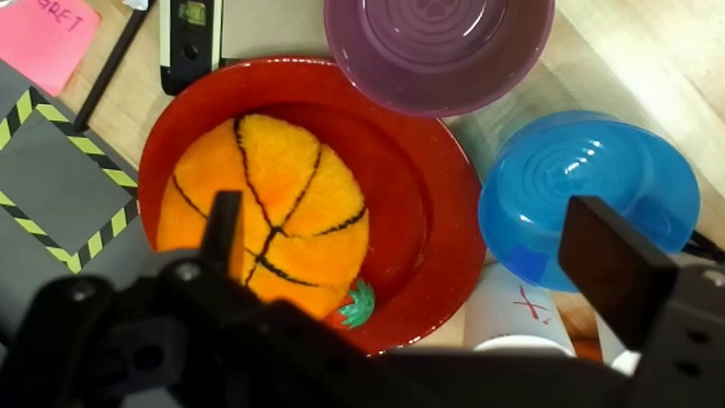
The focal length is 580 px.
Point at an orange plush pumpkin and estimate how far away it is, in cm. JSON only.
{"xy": [261, 156], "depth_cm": 35.0}
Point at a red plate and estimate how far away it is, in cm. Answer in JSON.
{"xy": [401, 152], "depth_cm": 40.1}
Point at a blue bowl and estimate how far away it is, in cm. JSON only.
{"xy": [577, 152], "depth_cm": 38.1}
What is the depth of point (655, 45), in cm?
34.3
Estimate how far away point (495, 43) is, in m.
0.348
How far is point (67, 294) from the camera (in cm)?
10.2
